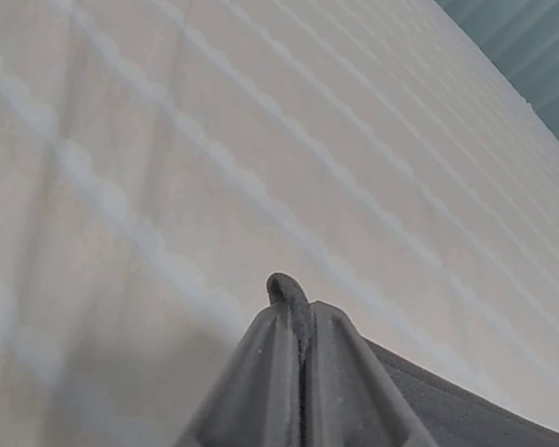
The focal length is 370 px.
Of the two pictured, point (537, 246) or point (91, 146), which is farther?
point (537, 246)

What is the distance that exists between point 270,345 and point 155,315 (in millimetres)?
118

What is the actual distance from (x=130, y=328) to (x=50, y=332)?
0.120ft

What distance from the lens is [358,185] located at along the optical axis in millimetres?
315

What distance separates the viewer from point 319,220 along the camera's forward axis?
0.274 metres

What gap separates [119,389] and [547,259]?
1.859 ft

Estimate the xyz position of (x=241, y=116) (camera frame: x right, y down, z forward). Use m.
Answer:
(-0.029, -0.079, 0.272)

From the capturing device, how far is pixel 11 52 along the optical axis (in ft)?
0.602

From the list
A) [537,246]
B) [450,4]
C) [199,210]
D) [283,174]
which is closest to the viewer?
[199,210]

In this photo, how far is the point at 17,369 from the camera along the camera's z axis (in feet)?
0.462

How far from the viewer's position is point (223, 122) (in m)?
0.259

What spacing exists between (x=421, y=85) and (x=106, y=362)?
519mm

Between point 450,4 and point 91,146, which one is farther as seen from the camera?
point 450,4

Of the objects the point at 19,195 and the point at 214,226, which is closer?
the point at 19,195

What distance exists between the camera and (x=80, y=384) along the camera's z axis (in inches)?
6.08

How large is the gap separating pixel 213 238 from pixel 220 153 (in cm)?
6.1

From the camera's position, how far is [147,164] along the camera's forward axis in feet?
0.696

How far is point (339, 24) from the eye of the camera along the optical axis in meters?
0.444

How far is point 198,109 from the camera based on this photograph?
25.1cm

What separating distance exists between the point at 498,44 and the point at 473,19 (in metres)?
0.141

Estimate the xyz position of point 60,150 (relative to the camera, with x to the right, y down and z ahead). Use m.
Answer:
(-0.118, -0.034, 0.184)

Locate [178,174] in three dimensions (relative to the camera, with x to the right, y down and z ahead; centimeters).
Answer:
(-6.1, -2.8, 22.2)

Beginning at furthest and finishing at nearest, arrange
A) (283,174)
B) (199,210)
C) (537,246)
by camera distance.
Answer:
(537,246) > (283,174) > (199,210)
